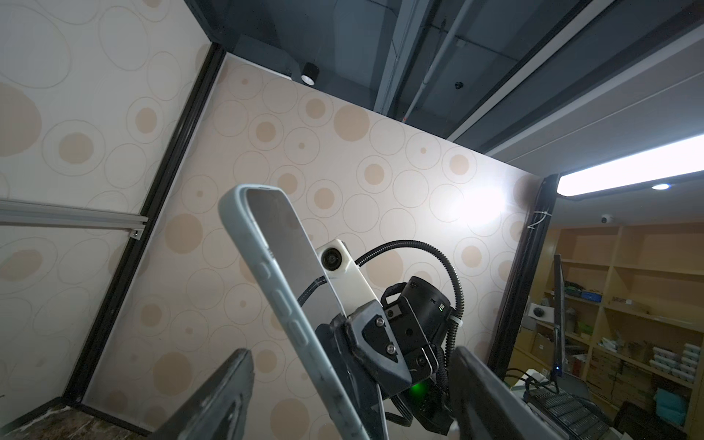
Query: What depth would a depth sensor at the camera report for pixel (193,349)?
[A] 66.9 cm
[B] 38.7 cm
Result: A
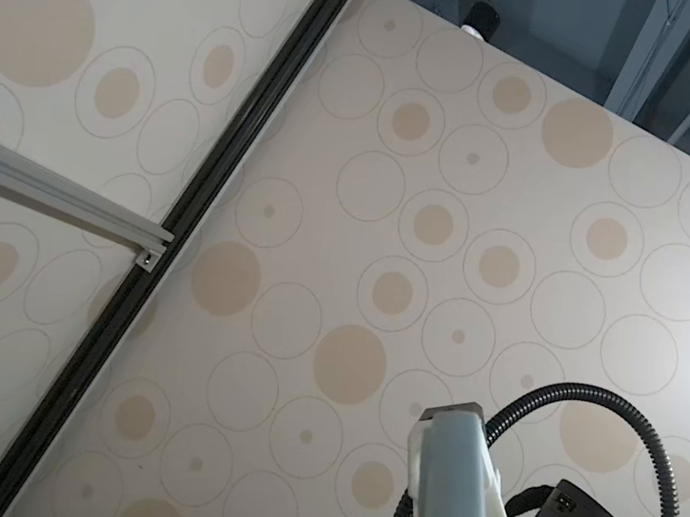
Query: What depth would a depth sensor at the camera report for pixel (472,205)?
[A] 37.8 cm
[B] 80.9 cm
Result: B
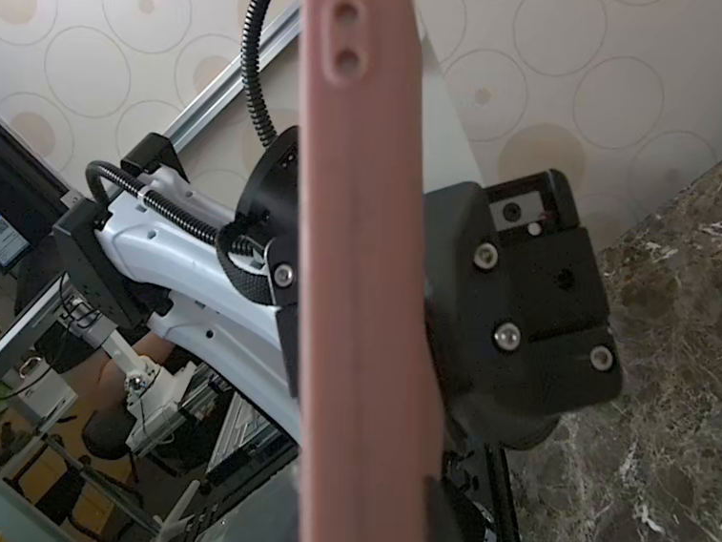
Query: What depth would a depth sensor at the camera report for pixel (379,113)?
[A] 11.6 cm
[B] 6.9 cm
Result: B
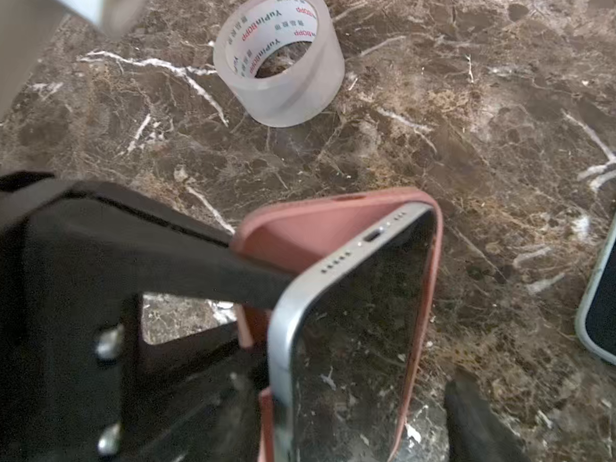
Query: What depth would a depth sensor at the camera report for pixel (32,137)?
[A] 22.8 cm
[B] 40.1 cm
Result: B
